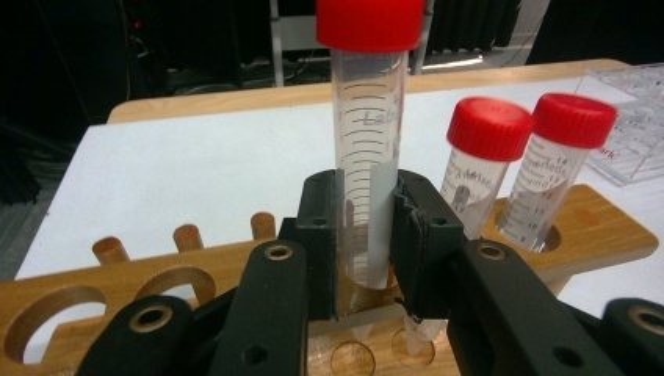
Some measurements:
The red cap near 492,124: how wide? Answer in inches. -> From the image, the width of the red cap near 492,124 is estimated at 0.8 in.
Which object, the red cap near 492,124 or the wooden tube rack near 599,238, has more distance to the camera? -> Measured from the camera, the farther of the red cap near 492,124 and the wooden tube rack near 599,238 is the wooden tube rack.
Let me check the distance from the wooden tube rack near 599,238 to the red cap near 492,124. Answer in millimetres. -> The distance of the wooden tube rack near 599,238 from the red cap near 492,124 is about 73 mm.
